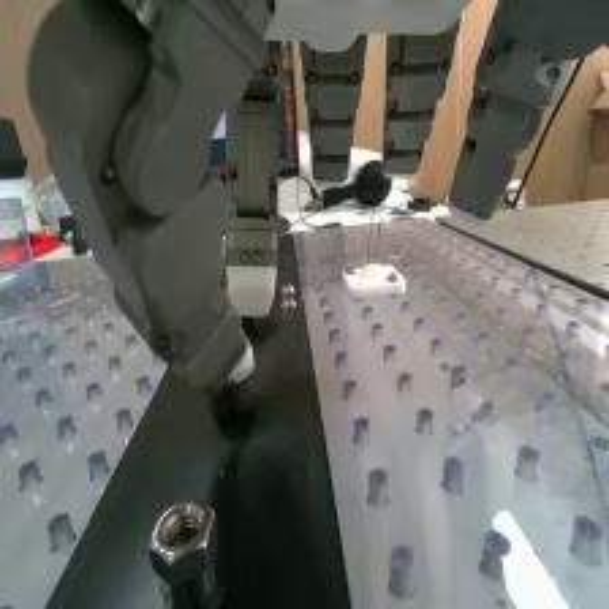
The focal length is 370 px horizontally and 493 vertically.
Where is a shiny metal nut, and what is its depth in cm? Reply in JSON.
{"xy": [183, 542], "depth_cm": 8.2}
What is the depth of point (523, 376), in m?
0.158
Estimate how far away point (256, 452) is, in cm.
12.1
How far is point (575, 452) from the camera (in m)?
0.119
